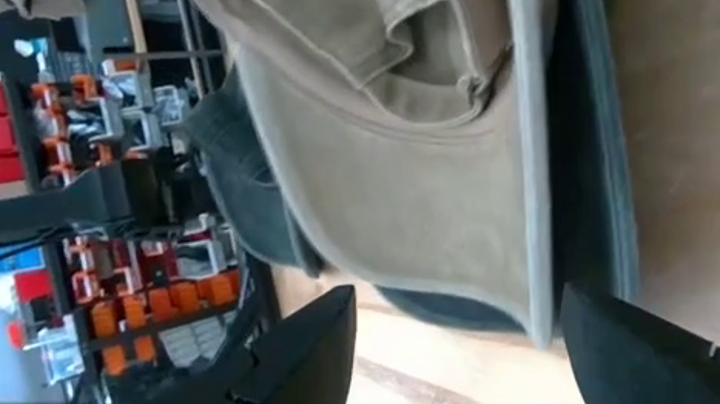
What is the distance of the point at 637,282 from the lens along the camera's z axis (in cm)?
12.7

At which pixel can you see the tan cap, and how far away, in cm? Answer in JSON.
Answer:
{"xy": [407, 107], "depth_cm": 20.8}

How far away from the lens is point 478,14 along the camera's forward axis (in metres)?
0.164

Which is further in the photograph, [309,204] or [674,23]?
[309,204]

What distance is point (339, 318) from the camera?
0.086m

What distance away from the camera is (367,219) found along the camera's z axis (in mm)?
241

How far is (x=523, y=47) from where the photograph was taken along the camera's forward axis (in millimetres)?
108

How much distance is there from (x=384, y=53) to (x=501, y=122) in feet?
0.206

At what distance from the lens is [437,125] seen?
20.4 centimetres

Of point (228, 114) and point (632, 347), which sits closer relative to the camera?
point (632, 347)

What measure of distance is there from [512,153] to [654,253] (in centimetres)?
6.0

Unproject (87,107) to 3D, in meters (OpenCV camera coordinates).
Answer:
(-0.850, -0.296, 1.647)

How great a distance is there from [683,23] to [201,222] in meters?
0.531

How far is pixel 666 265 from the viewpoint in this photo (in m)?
0.157

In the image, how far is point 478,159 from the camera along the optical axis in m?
0.194

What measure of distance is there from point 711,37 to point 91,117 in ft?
5.876

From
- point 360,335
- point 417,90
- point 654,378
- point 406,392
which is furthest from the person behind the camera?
point 360,335

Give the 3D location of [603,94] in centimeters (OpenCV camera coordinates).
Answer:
(6.1, -2.7, 11.9)
